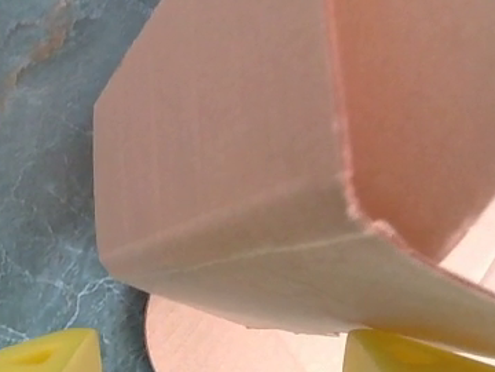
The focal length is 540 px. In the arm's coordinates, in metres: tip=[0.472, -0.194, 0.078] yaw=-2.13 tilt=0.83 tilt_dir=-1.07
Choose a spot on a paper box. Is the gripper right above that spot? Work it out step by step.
Paper box: at (235, 166)
Where the gripper would land: (118, 331)
Error right in the image ≈ -0.011 m (measured parallel to the ground, though from here the point appears right of the landing spot)
Error up in the image ≈ 0.026 m
Image right, in the arm's axes = (cos(yaw), sin(yaw)) = (cos(-2.13), sin(-2.13)) = (-0.531, -0.848)
Image up, in the arm's axes = (-sin(yaw), cos(yaw)) = (0.848, -0.531)
Move = error right × image right + error up × image up = -0.011 × (-0.531, -0.848) + 0.026 × (0.848, -0.531) = (0.028, -0.004) m
New position = tip + move = (0.472, -0.194) + (0.028, -0.004) = (0.500, -0.198) m
Distance to move = √(0.028² + (-0.004)²) = 0.028 m
Lined up (within 0.02 m)? 0.028 ≥ 0.02, so no
